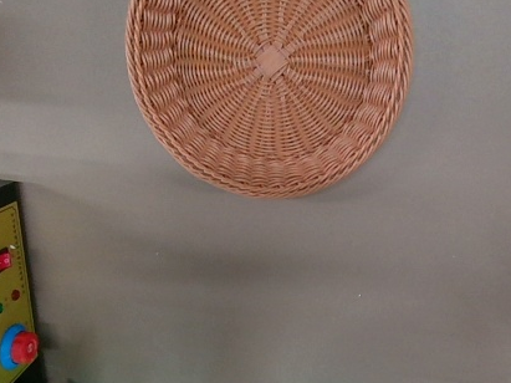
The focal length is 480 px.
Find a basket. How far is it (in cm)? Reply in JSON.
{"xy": [269, 61], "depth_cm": 53.4}
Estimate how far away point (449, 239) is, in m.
0.619
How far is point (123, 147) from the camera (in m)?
0.586
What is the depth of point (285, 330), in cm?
67.8
